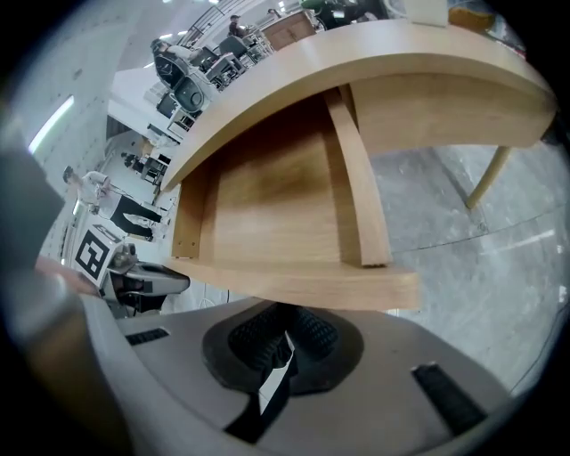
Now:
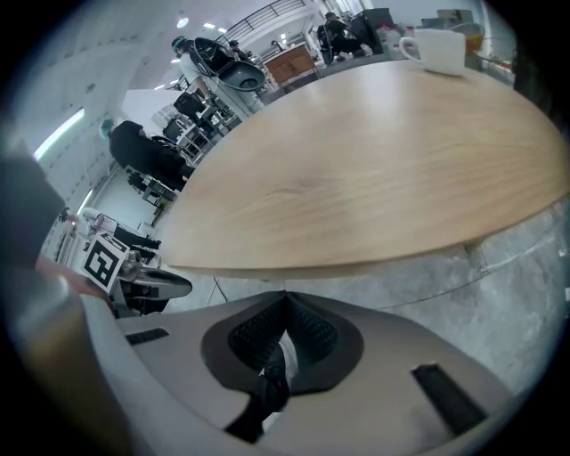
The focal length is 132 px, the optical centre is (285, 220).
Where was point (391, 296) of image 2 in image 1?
[389, 242]
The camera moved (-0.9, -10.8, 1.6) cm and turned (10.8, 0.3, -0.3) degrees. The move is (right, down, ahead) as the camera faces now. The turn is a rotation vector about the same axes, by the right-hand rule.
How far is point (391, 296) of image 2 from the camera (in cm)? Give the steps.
Same point in image 1: (389, 242)
Lens distortion: too large to triangulate
Estimated depth ≈ 34.1 cm
